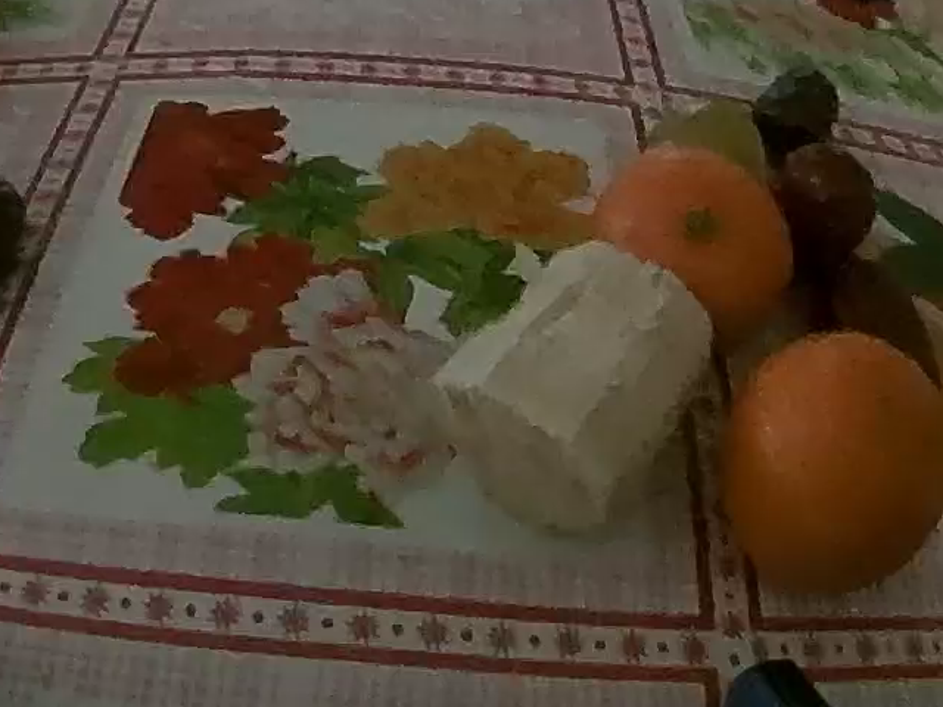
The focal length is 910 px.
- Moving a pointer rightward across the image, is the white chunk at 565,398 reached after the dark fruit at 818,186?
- no
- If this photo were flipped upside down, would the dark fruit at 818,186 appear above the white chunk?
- no
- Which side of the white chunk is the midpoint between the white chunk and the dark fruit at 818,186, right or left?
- right
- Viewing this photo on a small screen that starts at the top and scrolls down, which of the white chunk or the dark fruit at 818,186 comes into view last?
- the white chunk
